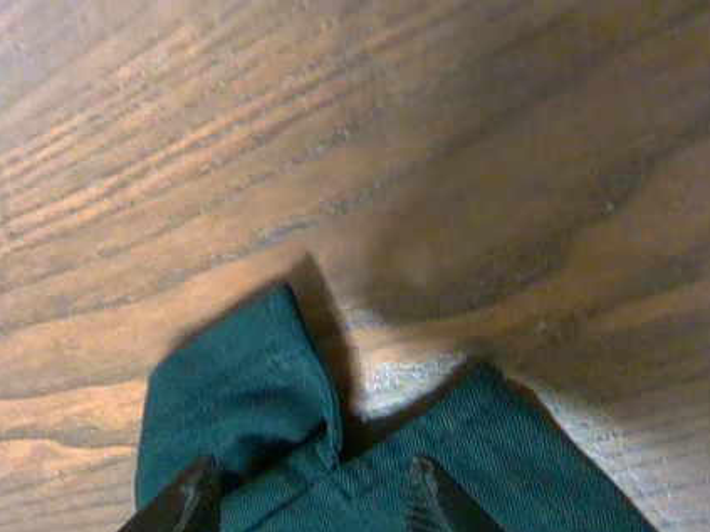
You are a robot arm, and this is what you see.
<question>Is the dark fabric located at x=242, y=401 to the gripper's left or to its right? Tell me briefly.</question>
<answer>Measured against the claw, the dark fabric located at x=242, y=401 lies left.</answer>
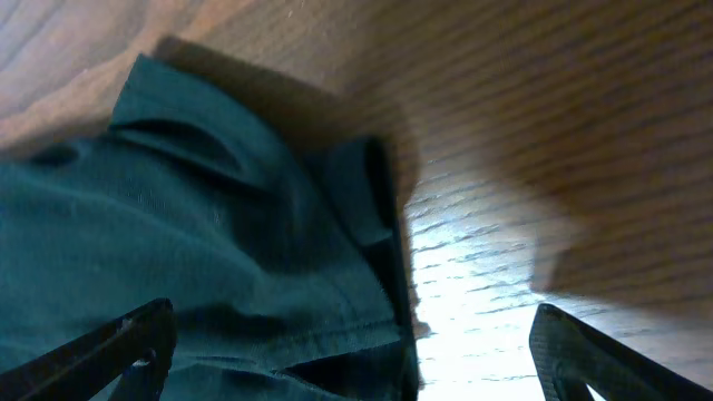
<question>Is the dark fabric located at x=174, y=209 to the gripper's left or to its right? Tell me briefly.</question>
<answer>Measured against the claw, the dark fabric located at x=174, y=209 lies left.</answer>
